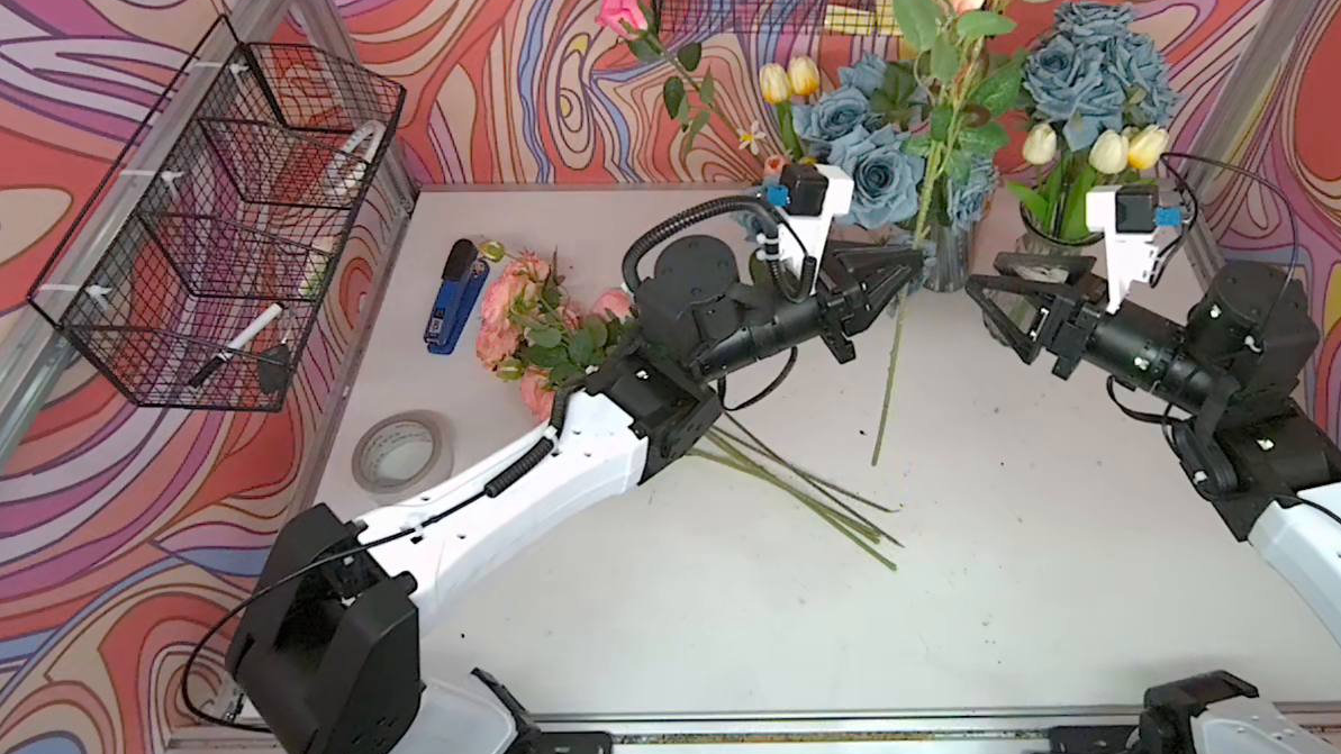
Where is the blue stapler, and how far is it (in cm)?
(464, 273), 108.2 cm
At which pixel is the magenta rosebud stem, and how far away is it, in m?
(622, 7), 0.834 m
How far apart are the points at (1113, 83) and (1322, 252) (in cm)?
38.8
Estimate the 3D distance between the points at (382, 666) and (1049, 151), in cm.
74.0
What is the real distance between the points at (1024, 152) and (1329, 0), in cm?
45.5
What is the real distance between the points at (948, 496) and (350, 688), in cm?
66.2
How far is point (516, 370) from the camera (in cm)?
96.0
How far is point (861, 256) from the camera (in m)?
0.634
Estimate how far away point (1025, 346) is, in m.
0.627
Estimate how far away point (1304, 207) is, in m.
1.022
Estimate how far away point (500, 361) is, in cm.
97.1
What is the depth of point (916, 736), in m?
0.780
